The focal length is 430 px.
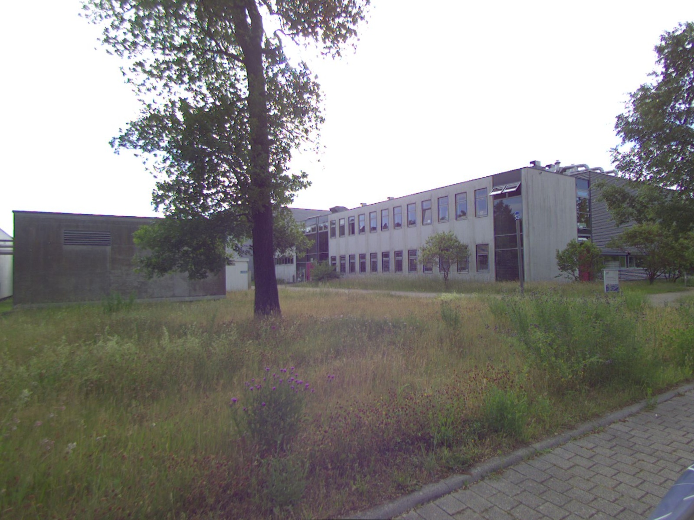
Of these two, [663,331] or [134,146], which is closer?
[663,331]

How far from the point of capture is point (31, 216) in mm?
17949

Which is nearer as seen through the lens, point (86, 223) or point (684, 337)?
point (684, 337)

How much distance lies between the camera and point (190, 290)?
21.3 metres

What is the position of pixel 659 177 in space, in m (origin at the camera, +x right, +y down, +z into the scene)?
(12.04, -3.06, 16.32)

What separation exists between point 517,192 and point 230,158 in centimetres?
2732

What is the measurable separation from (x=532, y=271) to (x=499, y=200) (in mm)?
5795

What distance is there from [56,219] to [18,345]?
41.3 feet

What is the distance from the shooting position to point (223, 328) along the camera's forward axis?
8.53m

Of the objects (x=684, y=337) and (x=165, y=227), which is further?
(x=165, y=227)

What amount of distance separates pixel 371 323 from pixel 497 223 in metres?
25.0

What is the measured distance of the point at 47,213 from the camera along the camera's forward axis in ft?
59.9

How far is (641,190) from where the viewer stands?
1530cm

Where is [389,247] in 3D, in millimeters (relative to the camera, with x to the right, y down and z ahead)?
(4030, -1182, 40524)

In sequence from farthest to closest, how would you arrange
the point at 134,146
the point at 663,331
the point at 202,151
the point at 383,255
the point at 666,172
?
1. the point at 383,255
2. the point at 666,172
3. the point at 134,146
4. the point at 202,151
5. the point at 663,331

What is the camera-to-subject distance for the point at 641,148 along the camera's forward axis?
15804 mm

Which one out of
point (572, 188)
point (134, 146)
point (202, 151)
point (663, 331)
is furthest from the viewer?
point (572, 188)

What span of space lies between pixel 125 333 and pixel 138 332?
9.5 inches

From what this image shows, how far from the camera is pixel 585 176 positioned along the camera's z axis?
32.0m

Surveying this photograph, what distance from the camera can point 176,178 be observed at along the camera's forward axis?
10148 mm

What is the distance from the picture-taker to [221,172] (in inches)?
414

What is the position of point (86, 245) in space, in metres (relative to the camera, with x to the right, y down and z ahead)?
(-11.31, -0.64, 18.94)

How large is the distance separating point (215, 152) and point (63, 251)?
1327cm
